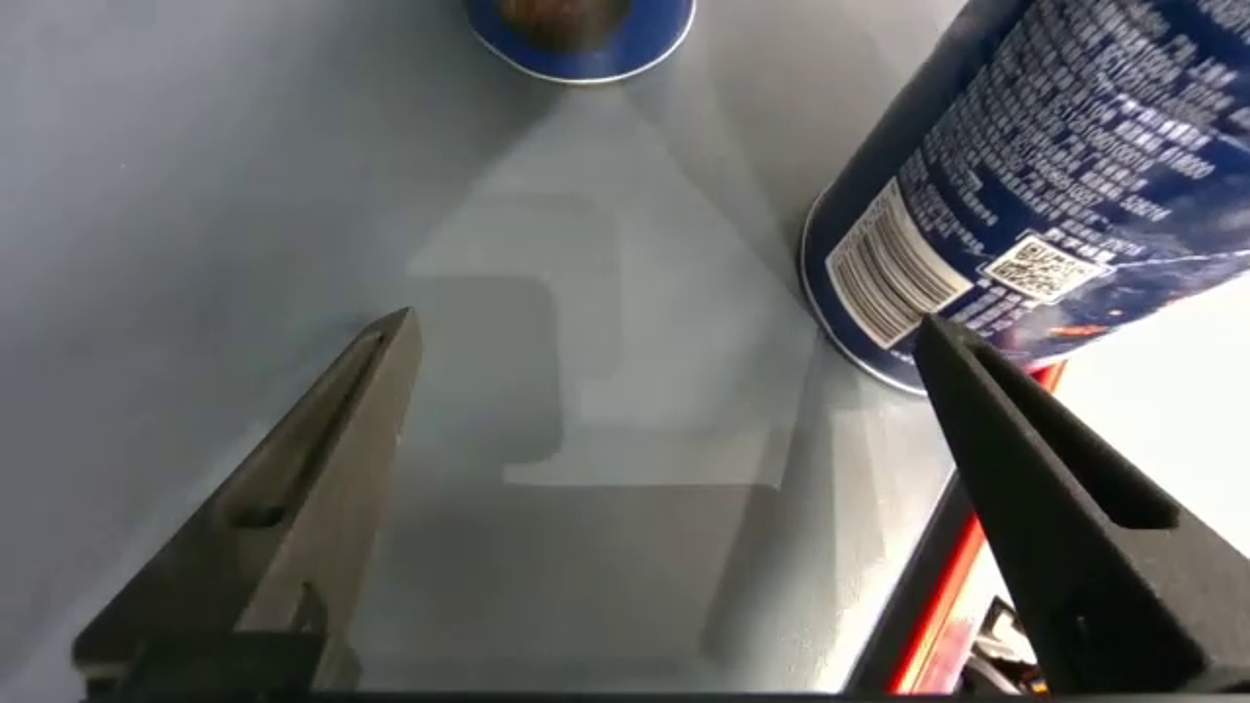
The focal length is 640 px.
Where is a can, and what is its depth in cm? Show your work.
Location: (579, 41)
Opposite edges: (483, 41), (680, 41)
Size in the image = 680 - 483 = 197 px
Physical size ≈ 5.3 cm
Distance from the camera = focal length × physical size / size in the image = 640 × 5.3 / 197 = 17.2 cm
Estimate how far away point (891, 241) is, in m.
0.115
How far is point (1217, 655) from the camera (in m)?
0.064
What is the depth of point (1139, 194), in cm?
8.0
